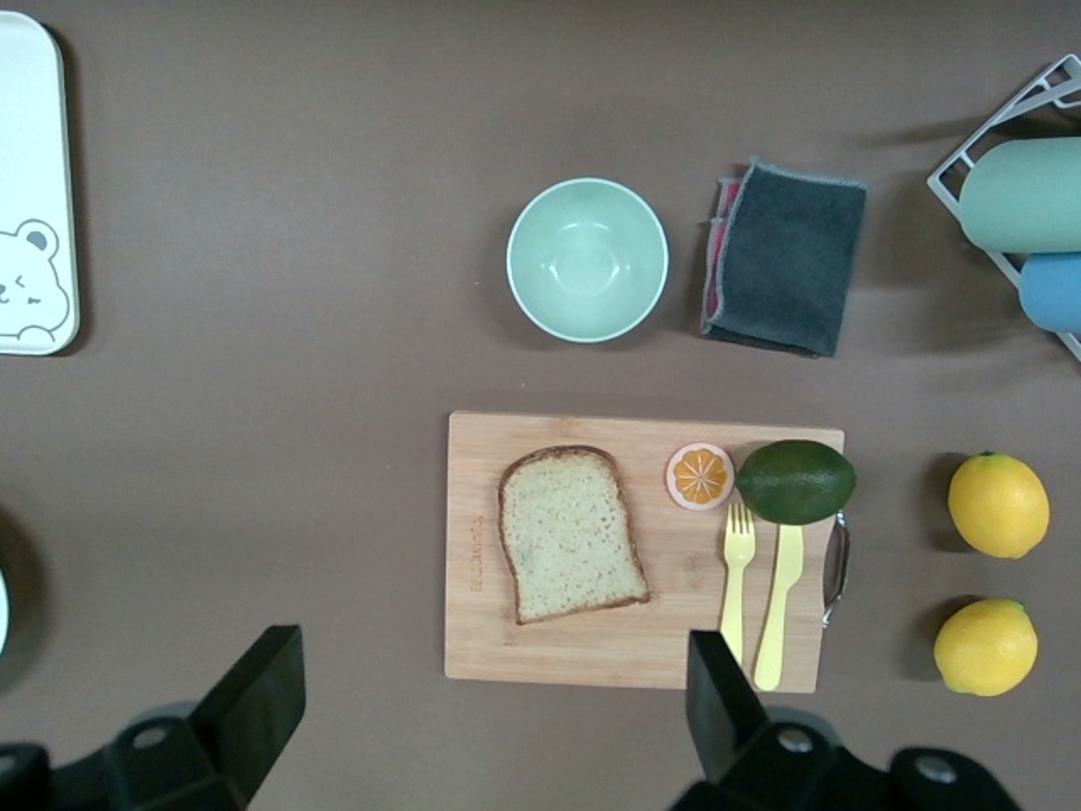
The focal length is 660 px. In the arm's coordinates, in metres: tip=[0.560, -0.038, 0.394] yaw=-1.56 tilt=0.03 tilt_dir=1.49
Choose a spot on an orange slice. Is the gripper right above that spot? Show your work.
Orange slice: pixel (700, 477)
Spot straight below the gripper: (538, 428)
Offset right in the picture ≈ 0.134 m
Offset up in the picture ≈ -0.041 m
Picture right, in the arm's axes = (cos(yaw), sin(yaw)) = (cos(-1.56), sin(-1.56)) = (0.011, -1.000)
Picture up, in the arm's axes = (-sin(yaw), cos(yaw)) = (1.000, 0.011)
Move = offset right × picture right + offset up × picture up = 0.134 × (0.011, -1.000) + (-0.041) × (1.000, 0.011) = (-0.040, -0.134) m
Target = tip + move = (0.560, -0.038) + (-0.040, -0.134) = (0.520, -0.172) m
Length of the move = √((-0.040)² + (-0.134)²) = 0.140 m
Lined up (within 0.02 m)? 0.140 ≥ 0.02, so no
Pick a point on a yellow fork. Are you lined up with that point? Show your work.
Yellow fork: pixel (740, 522)
Spot straight below the gripper: (538, 428)
Offset right in the picture ≈ 0.168 m
Offset up in the picture ≈ -0.080 m
Picture right, in the arm's axes = (cos(yaw), sin(yaw)) = (cos(-1.56), sin(-1.56)) = (0.011, -1.000)
Picture up, in the arm's axes = (-sin(yaw), cos(yaw)) = (1.000, 0.011)
Move = offset right × picture right + offset up × picture up = 0.168 × (0.011, -1.000) + (-0.080) × (1.000, 0.011) = (-0.078, -0.169) m
Target = tip + move = (0.560, -0.038) + (-0.078, -0.169) = (0.482, -0.207) m
Length of the move = √((-0.078)² + (-0.169)²) = 0.186 m
Lined up (within 0.02 m)? 0.186 ≥ 0.02, so no
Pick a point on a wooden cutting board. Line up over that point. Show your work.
Wooden cutting board: pixel (632, 646)
Spot straight below the gripper: (538, 428)
Offset right in the picture ≈ 0.080 m
Offset up in the picture ≈ -0.193 m
Picture right, in the arm's axes = (cos(yaw), sin(yaw)) = (cos(-1.56), sin(-1.56)) = (0.011, -1.000)
Picture up, in the arm's axes = (-sin(yaw), cos(yaw)) = (1.000, 0.011)
Move = offset right × picture right + offset up × picture up = 0.080 × (0.011, -1.000) + (-0.193) × (1.000, 0.011) = (-0.192, -0.082) m
Target = tip + move = (0.560, -0.038) + (-0.192, -0.082) = (0.368, -0.120) m
Length of the move = √((-0.192)² + (-0.082)²) = 0.209 m
Lined up to begin with (within 0.02 m)? 0.209 ≥ 0.02, so no
